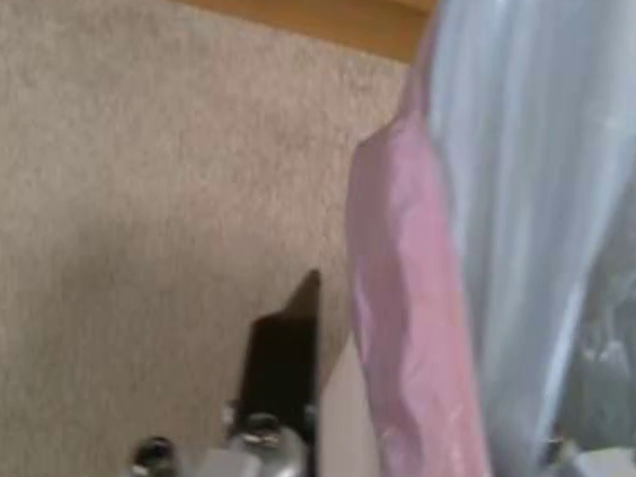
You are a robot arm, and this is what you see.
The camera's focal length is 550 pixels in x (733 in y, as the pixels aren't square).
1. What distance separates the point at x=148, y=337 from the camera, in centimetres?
33.5 cm.
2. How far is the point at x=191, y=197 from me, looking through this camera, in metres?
0.376 m.
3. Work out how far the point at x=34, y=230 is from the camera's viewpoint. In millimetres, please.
337 mm.
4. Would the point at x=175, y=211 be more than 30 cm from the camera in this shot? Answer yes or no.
Yes.
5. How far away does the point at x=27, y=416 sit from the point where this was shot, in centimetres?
29.9 cm.
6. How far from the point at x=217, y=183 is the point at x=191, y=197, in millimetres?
20 mm.
